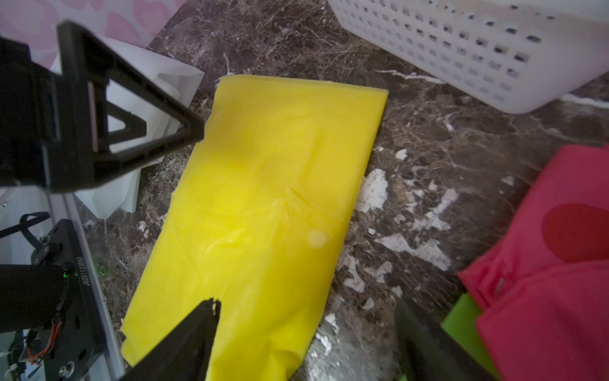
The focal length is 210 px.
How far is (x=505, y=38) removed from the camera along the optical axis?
11.1cm

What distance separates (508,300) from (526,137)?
0.376 feet

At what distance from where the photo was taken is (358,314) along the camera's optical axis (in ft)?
0.51

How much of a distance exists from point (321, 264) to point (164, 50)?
431 mm

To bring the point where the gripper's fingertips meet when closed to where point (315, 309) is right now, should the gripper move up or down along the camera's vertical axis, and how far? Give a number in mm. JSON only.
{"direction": "down", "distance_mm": 31}

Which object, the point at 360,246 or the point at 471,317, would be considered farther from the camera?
the point at 360,246

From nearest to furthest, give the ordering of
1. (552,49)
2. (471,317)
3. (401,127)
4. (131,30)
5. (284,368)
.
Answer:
(552,49) < (471,317) < (284,368) < (401,127) < (131,30)

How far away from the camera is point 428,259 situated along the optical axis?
0.15 meters

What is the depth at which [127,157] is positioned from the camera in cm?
10.6

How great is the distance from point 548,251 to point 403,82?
155 mm

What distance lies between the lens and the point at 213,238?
0.633 ft

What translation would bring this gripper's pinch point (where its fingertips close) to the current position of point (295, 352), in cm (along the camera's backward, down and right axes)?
(-5.8, 5.8, -0.5)

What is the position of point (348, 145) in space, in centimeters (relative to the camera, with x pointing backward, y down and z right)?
(-18.5, -3.6, 4.0)

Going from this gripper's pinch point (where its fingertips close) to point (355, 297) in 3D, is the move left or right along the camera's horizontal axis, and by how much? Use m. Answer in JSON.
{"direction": "right", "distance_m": 0.040}

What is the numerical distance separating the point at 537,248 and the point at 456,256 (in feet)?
0.13

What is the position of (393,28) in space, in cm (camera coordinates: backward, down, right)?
(-17.1, -12.1, 7.4)

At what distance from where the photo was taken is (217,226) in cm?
19.5

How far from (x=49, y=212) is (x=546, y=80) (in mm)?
566

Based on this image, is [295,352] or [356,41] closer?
[295,352]

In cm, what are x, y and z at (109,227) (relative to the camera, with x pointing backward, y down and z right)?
(-28.0, 4.5, -25.3)

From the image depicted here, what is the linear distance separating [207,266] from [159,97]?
0.424 ft

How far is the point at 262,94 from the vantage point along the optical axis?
219 mm

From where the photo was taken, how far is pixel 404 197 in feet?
0.56

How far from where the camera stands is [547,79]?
0.11m

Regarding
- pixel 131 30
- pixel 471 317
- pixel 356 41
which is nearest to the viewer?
pixel 471 317

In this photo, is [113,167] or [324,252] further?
[324,252]

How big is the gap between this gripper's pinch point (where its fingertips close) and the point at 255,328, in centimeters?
7.4
